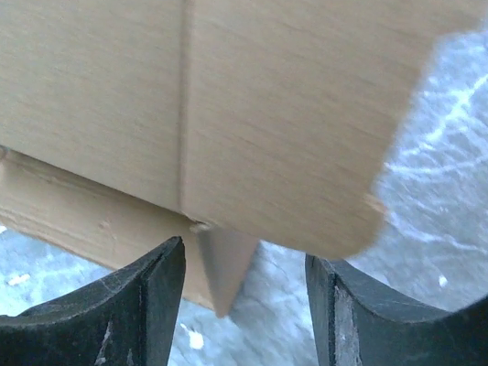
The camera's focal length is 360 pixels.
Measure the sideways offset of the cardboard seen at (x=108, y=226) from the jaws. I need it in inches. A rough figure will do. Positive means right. -3
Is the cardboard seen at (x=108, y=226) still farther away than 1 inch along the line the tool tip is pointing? Yes.
